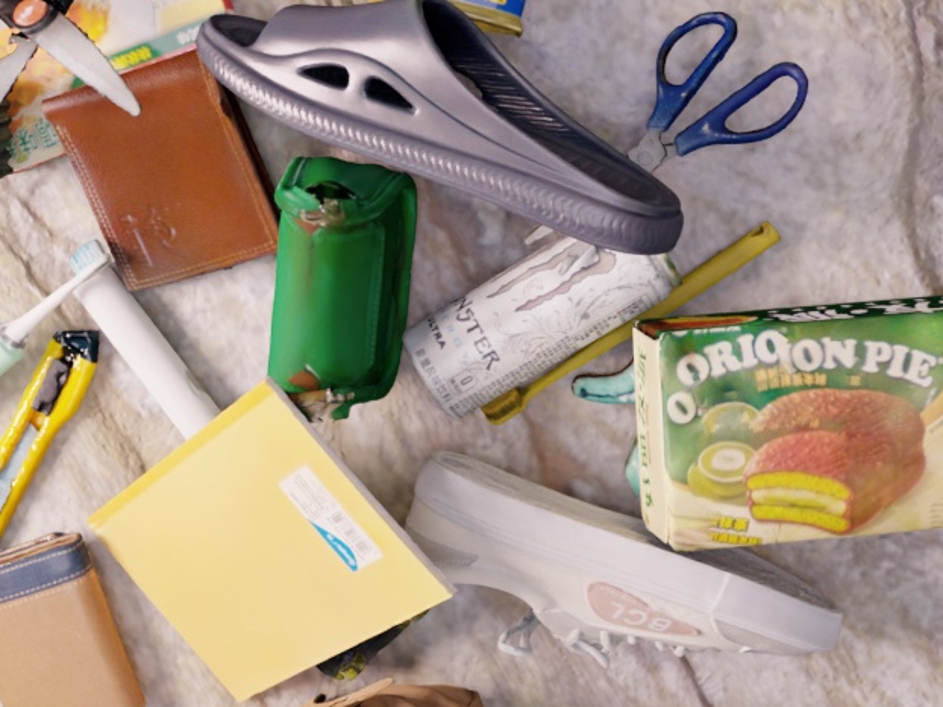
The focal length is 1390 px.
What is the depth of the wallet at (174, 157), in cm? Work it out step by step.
Edges: (126, 71), (209, 272)
True span across the line of sight ≈ 12.0 cm
Span in the image = √((209 − 126)² + (272 − 71)²) = 217 px
Distance from the camera = focal length × true span ÷ span in the image = 1390 × 12.0 ÷ 217 = 76.9 cm
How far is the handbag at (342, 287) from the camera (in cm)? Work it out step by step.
Edges: (348, 160), (337, 419)
True span across the line of sight ≈ 13.7 cm
Span in the image = √((348 − 337)² + (419 − 160)²) = 259 px
Distance from the camera = focal length × true span ÷ span in the image = 1390 × 13.7 ÷ 259 = 73.5 cm
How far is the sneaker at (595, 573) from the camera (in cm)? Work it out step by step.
Edges: (411, 504), (829, 650)
True span across the line of sight ≈ 24.0 cm
Span in the image = √((829 − 411)² + (650 − 504)²) = 443 px
Distance from the camera = focal length × true span ÷ span in the image = 1390 × 24.0 ÷ 443 = 75.3 cm
